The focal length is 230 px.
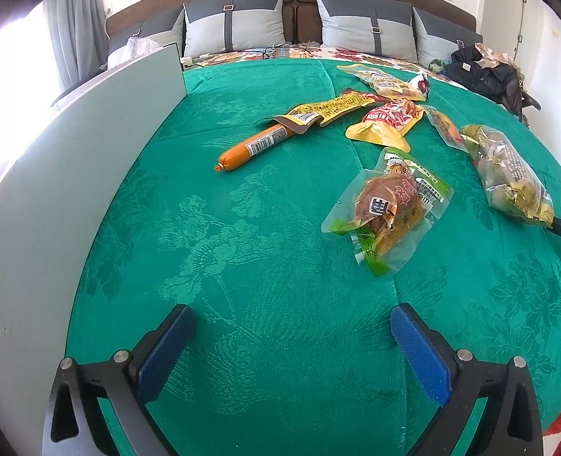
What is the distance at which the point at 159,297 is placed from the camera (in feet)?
0.377

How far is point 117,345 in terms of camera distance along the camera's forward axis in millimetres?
96

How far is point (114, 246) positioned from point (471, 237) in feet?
0.866

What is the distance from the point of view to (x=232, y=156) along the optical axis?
170 millimetres

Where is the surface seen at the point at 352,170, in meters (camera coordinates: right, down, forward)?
(0.056, -0.045, 0.170)

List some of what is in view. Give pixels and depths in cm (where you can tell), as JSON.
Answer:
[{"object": "green patterned bedspread", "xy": [250, 244], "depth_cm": 13.4}, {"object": "orange sausage", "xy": [252, 148], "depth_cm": 17.6}, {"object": "grey-white panel", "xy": [81, 161]}, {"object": "clear green-edged pouch", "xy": [389, 210]}, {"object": "long yellow wrapper", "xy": [325, 110], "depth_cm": 21.1}]

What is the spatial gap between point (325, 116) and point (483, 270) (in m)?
0.193

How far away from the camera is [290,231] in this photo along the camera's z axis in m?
0.138

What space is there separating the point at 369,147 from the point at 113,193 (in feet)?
0.781

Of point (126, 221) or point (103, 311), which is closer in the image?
point (103, 311)

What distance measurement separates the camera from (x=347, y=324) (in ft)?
0.334

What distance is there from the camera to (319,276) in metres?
0.119

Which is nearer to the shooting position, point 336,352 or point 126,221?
point 336,352

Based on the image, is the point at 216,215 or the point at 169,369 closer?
the point at 169,369

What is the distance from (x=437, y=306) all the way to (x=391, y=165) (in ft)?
0.340

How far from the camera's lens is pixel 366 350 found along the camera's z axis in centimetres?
9.3

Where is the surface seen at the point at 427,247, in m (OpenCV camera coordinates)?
(0.093, 0.012, 0.125)

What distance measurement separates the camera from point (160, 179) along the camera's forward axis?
0.586 ft
